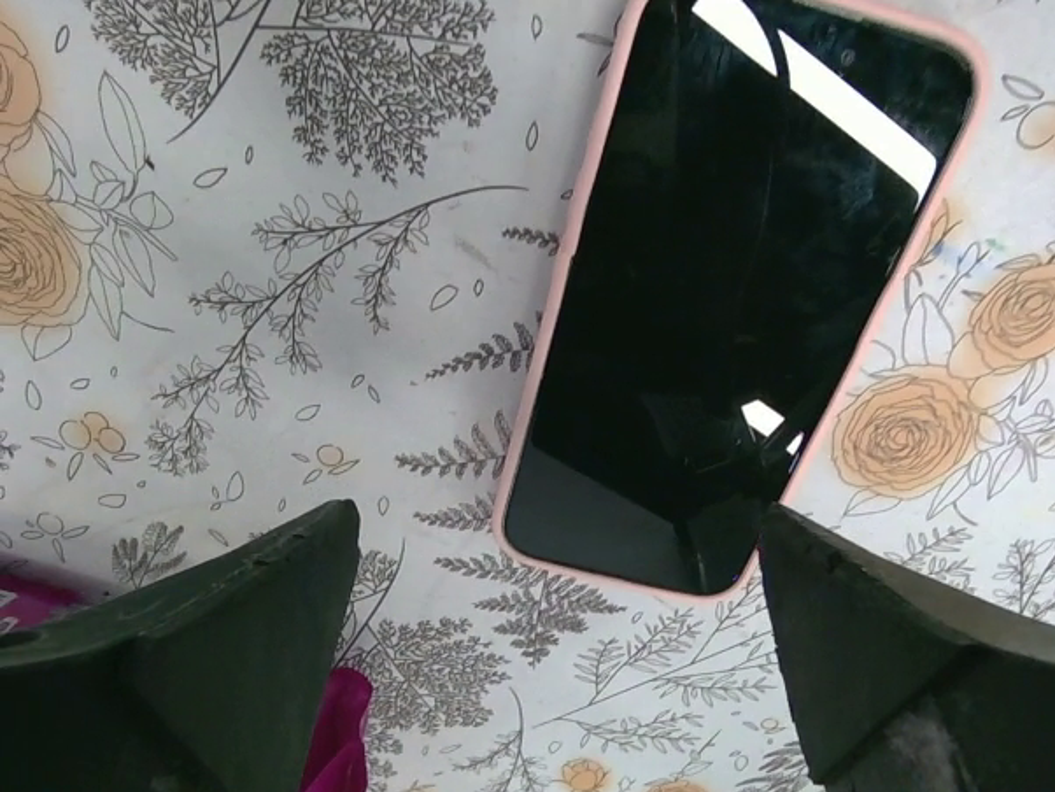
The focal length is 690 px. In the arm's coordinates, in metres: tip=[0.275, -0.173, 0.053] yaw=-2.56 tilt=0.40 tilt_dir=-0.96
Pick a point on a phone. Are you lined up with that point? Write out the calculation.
Phone: pixel (764, 165)
Going straight down, the gripper lands at: (558, 447)
Offset right in the image ≈ 0.043 m
Offset up in the image ≈ 0.070 m
Image right, in the arm's axes = (cos(yaw), sin(yaw)) = (cos(-2.56), sin(-2.56)) = (-0.836, -0.549)
Image up, in the arm's axes = (-sin(yaw), cos(yaw)) = (0.549, -0.836)
Move = offset right × image right + offset up × image up = 0.043 × (-0.836, -0.549) + 0.070 × (0.549, -0.836) = (0.002, -0.082) m
New position = tip + move = (0.275, -0.173) + (0.002, -0.082) = (0.277, -0.255) m
Length of the move = √(0.002² + (-0.082)²) = 0.082 m
Lined up (within 0.02 m)? 0.082 ≥ 0.02, so no
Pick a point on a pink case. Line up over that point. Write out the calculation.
Pink case: pixel (933, 30)
Going straight down, the gripper lands at: (558, 447)
Offset right in the image ≈ 0.072 m
Offset up in the image ≈ 0.095 m
Image right, in the arm's axes = (cos(yaw), sin(yaw)) = (cos(-2.56), sin(-2.56)) = (-0.836, -0.549)
Image up, in the arm's axes = (-sin(yaw), cos(yaw)) = (0.549, -0.836)
Move = offset right × image right + offset up × image up = 0.072 × (-0.836, -0.549) + 0.095 × (0.549, -0.836) = (-0.008, -0.119) m
New position = tip + move = (0.275, -0.173) + (-0.008, -0.119) = (0.267, -0.292) m
Length of the move = √((-0.008)² + (-0.119)²) = 0.119 m
Lined up before the move (within 0.02 m)? 0.119 ≥ 0.02, so no
